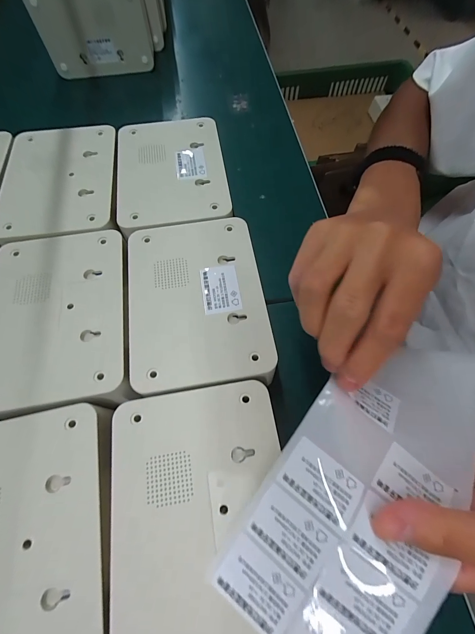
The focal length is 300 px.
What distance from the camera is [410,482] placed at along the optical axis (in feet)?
0.56

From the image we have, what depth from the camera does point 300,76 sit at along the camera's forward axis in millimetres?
958

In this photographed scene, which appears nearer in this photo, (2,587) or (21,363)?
(2,587)

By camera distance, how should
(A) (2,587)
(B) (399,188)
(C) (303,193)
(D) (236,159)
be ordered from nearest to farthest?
1. (A) (2,587)
2. (B) (399,188)
3. (D) (236,159)
4. (C) (303,193)

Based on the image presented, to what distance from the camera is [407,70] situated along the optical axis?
3.375 feet

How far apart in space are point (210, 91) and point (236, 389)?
0.42 meters

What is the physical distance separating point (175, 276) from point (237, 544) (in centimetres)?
17.9

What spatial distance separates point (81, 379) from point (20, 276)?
10.5 cm

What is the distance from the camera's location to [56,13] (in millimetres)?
361

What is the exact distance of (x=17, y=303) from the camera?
0.23m

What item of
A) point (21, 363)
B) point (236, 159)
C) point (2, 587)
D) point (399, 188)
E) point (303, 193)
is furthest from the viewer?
point (303, 193)

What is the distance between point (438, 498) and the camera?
0.17 metres

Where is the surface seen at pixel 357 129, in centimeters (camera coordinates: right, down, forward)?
(42.0, -65.8, 103.4)

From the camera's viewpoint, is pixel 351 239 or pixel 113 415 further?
pixel 113 415

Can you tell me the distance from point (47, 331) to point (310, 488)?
0.20m

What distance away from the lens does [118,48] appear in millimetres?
403

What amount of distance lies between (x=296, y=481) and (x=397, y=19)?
2642 millimetres

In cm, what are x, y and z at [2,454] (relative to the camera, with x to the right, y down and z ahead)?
(-14.5, 8.5, 18.9)

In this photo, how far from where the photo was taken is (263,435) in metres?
0.19

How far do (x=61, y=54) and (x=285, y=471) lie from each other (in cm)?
56.6

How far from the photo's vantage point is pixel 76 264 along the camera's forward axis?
0.24 metres

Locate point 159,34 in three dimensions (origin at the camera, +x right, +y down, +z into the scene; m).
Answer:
(-0.118, -0.425, 0.437)
